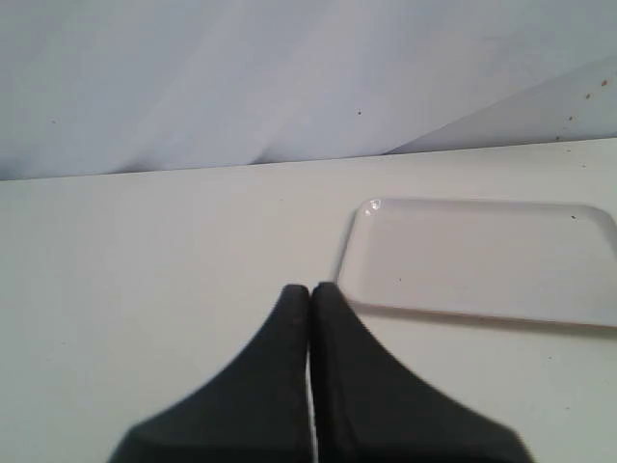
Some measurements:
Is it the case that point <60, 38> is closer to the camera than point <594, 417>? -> no
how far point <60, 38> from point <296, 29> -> 0.281 m
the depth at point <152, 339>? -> 0.396 m
